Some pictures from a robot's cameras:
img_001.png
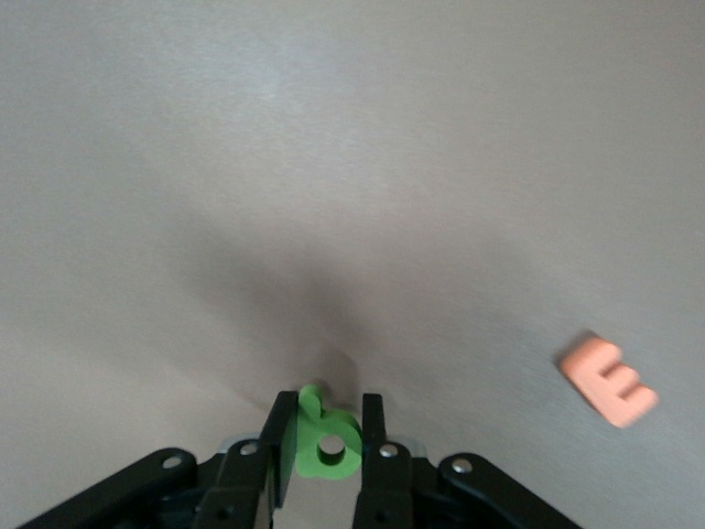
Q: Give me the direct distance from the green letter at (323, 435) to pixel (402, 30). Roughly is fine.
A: The distance of the green letter at (323, 435) from pixel (402, 30) is about 6 in.
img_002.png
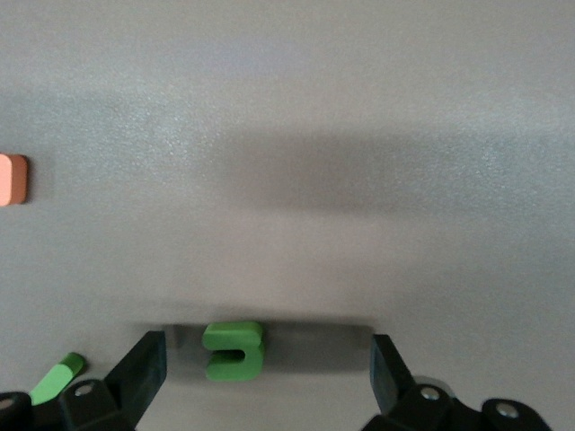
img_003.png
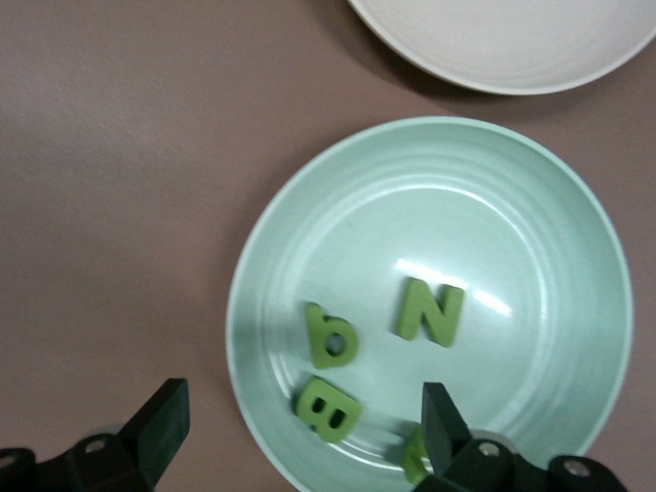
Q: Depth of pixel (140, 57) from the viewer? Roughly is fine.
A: From the lens, pixel (140, 57) is about 7 in away.
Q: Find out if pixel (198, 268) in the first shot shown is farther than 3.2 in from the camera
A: Yes
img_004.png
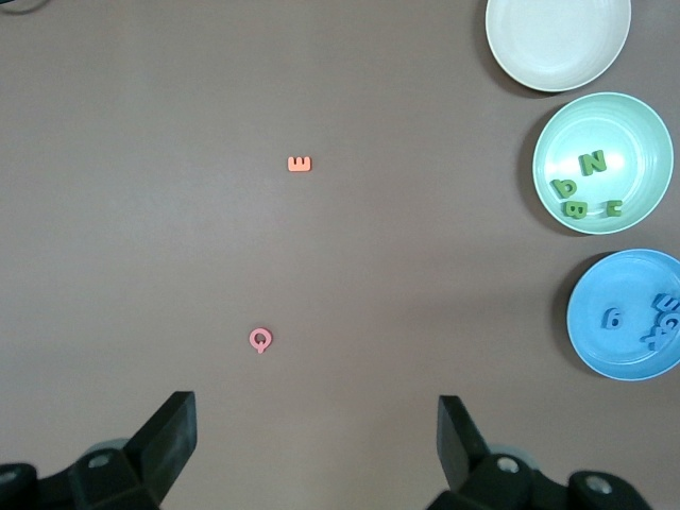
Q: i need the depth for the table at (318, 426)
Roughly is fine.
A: The photo places the table at (318, 426) at a depth of 26 in.
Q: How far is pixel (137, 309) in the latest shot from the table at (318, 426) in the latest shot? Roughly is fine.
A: The estimated distance from the table at (318, 426) in the latest shot to pixel (137, 309) in the latest shot is 13 in.
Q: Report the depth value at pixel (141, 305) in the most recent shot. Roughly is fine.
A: Pixel (141, 305) in the most recent shot has a depth from the camera of 25 in.
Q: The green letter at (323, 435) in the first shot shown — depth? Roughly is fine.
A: The green letter at (323, 435) in the first shot shown lies at roughly 6 in from the camera.
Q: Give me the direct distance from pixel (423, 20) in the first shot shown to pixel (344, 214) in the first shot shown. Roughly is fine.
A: The segment joining pixel (423, 20) in the first shot shown and pixel (344, 214) in the first shot shown has a length of 3 in.
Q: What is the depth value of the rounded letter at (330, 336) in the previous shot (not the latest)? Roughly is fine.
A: Measured from the camera, the rounded letter at (330, 336) in the previous shot (not the latest) is 8 in away.
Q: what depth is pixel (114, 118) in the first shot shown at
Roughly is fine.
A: Pixel (114, 118) in the first shot shown appears at a camera distance of 6 in.
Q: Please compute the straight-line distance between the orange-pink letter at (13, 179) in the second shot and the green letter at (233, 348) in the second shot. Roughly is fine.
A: A string stretched from the orange-pink letter at (13, 179) in the second shot to the green letter at (233, 348) in the second shot would measure 4 in.
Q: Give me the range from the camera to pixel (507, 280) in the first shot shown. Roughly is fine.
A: The range from the camera to pixel (507, 280) in the first shot shown is 7 in.
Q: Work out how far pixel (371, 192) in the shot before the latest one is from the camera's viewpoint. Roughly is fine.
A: In camera coordinates, pixel (371, 192) in the shot before the latest one has a depth of 8 in.
